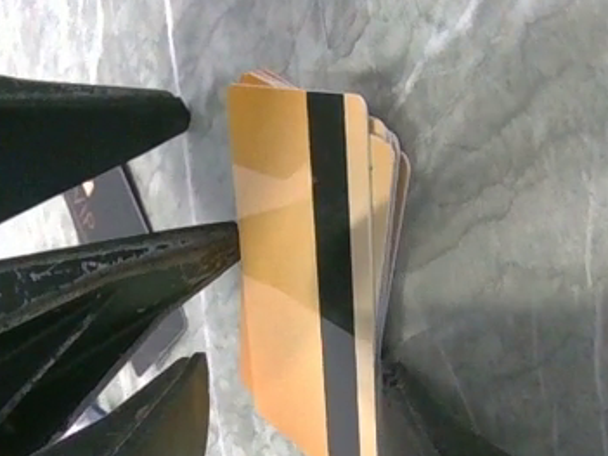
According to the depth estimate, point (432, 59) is 4.9 inches from the camera.
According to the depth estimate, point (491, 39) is 4.5 inches from the camera.
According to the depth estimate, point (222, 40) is 7.4 inches from the camera.
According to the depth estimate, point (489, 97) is 4.6 inches from the camera.
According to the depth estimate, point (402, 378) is 5.0 inches from the camera.
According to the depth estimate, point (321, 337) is 6.3 inches from the camera.
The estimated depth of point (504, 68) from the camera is 4.4 inches.
